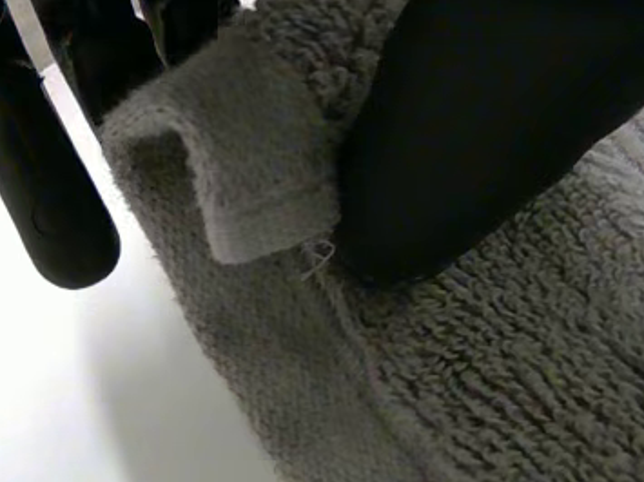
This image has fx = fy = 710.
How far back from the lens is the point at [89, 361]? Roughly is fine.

Roughly 20 cm

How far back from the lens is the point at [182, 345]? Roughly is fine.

Roughly 19 cm

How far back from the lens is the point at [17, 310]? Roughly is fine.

Roughly 24 cm

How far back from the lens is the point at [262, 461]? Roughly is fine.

Roughly 14 cm

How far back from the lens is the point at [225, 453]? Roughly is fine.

Roughly 15 cm

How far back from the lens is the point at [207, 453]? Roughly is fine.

Roughly 15 cm

